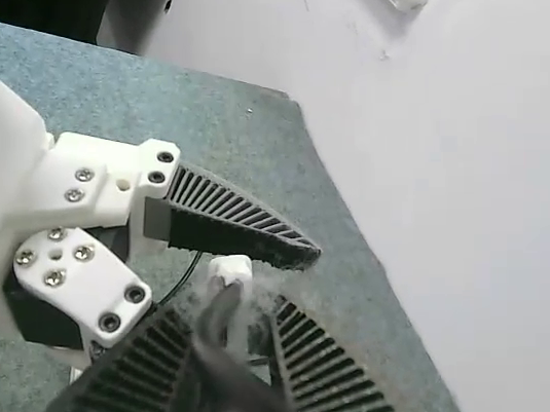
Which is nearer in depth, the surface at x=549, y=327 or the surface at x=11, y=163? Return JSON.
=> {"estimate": "surface at x=11, y=163"}
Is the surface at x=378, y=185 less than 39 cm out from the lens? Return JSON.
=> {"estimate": false}
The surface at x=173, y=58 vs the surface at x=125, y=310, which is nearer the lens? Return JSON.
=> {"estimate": "surface at x=125, y=310"}
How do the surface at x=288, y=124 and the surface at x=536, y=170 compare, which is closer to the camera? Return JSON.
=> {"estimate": "surface at x=536, y=170"}
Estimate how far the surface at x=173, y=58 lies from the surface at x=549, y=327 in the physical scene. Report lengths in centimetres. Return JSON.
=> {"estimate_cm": 108.2}
